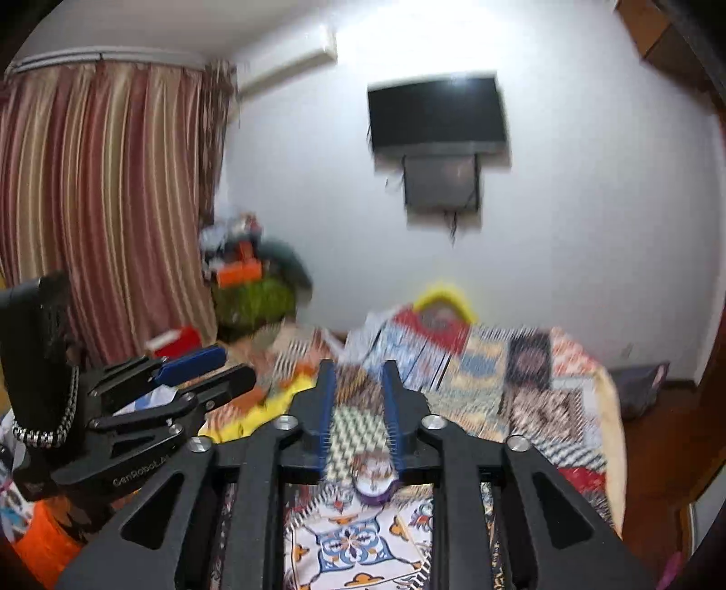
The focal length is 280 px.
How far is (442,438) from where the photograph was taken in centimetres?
6.9

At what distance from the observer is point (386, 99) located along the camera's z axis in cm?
122.6

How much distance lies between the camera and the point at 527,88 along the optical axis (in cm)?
91.3

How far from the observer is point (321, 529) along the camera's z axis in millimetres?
287

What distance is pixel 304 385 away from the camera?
739 millimetres

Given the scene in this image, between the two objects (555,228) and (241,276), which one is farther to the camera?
(241,276)

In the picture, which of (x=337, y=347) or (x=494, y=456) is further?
(x=337, y=347)

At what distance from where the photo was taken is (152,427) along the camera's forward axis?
0.325 ft

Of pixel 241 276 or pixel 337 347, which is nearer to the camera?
pixel 337 347

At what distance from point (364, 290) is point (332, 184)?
2.260ft

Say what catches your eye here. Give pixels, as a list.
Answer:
- striped curtain [100, 204]

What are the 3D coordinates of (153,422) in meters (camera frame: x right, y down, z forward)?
(-0.097, 0.060, 0.101)

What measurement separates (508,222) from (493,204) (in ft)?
0.381

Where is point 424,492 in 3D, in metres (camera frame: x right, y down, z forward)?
(0.104, 0.281, 0.330)

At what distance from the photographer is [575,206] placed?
1017 mm

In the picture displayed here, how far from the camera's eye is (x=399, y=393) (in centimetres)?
9.4

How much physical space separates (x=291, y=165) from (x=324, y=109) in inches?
17.59

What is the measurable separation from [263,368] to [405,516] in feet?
3.021
